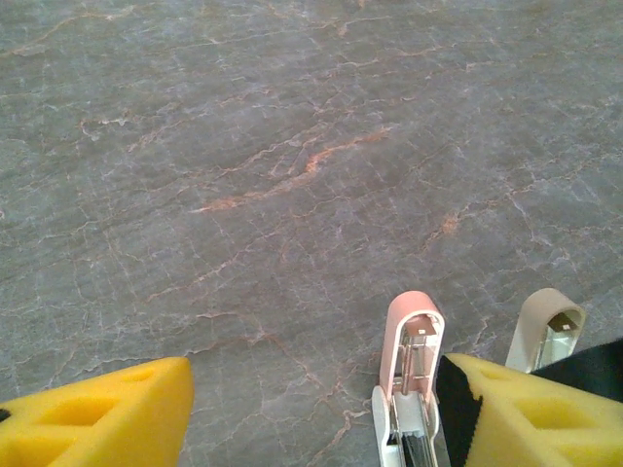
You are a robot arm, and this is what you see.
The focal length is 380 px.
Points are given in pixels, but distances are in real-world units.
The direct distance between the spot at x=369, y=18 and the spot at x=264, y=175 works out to 0.261 m.
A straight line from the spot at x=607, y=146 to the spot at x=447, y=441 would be 0.368 m long.
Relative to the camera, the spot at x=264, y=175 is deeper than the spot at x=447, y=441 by 0.208 m.
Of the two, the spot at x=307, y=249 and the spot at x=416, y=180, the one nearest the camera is the spot at x=307, y=249.
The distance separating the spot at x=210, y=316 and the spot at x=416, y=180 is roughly 0.185 m.
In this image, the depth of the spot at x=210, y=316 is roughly 0.232 m.
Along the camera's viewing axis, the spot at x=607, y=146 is 0.338 m out.
